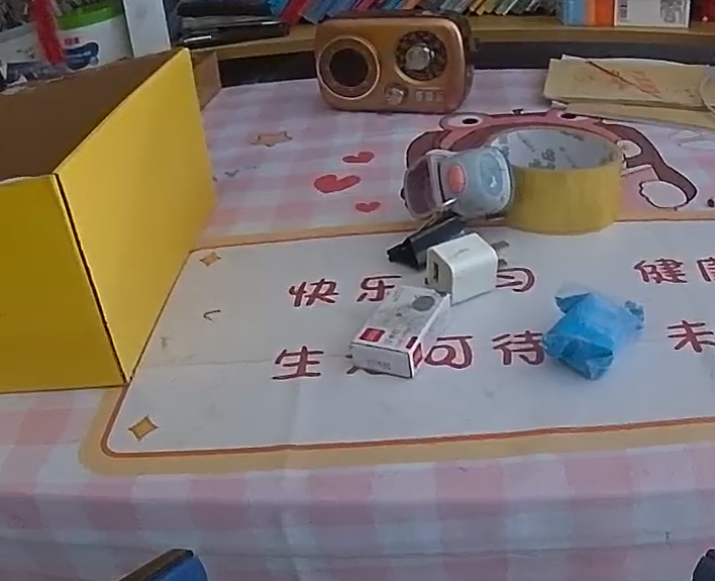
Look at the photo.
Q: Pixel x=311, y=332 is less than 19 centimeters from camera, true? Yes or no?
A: No.
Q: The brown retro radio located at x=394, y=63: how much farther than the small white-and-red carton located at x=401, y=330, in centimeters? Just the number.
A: 27.8
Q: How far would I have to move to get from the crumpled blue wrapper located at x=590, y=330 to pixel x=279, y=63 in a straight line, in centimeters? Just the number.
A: 60.1
